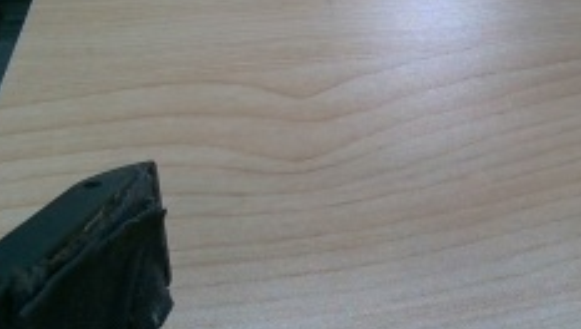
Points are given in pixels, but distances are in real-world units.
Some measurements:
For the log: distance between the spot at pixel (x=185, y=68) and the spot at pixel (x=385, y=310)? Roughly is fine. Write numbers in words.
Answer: ten centimetres
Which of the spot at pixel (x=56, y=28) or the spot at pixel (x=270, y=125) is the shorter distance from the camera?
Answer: the spot at pixel (x=270, y=125)
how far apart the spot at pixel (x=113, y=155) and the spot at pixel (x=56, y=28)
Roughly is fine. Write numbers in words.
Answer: seven centimetres
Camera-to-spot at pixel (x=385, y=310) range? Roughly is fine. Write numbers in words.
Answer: twelve centimetres
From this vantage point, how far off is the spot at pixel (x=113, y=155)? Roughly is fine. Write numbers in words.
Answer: sixteen centimetres
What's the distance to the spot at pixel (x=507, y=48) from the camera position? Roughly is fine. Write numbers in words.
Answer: eighteen centimetres
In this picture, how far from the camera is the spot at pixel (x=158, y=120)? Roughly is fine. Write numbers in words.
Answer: seventeen centimetres
